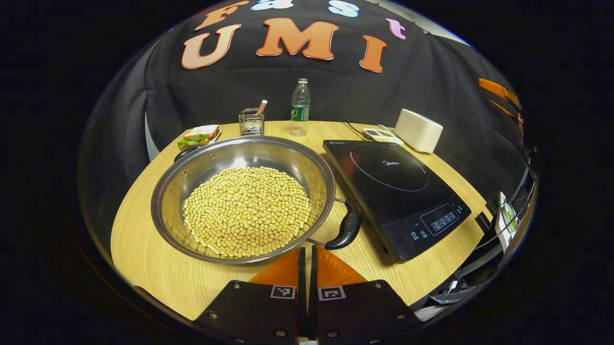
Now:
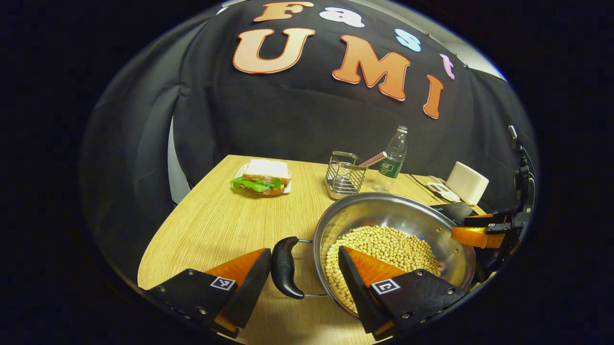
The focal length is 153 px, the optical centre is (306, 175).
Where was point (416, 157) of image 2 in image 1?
[361, 109]
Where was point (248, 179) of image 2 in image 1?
[185, 139]
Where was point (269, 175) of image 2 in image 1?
[199, 133]
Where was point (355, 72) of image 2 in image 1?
[277, 46]
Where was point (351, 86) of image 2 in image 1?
[275, 58]
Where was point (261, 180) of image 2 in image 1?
[193, 138]
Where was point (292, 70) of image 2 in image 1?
[225, 58]
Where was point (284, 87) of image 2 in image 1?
[221, 72]
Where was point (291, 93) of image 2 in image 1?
[226, 75]
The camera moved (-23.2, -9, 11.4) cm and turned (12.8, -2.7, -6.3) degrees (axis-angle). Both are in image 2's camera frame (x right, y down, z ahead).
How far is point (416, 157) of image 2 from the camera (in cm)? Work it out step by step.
In image 1: (361, 109)
Lens distortion: too large to triangulate
Estimated depth ≈ 66.3 cm
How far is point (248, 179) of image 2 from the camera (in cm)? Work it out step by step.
In image 1: (185, 139)
Lens distortion: too large to triangulate
Estimated depth ≈ 29.7 cm
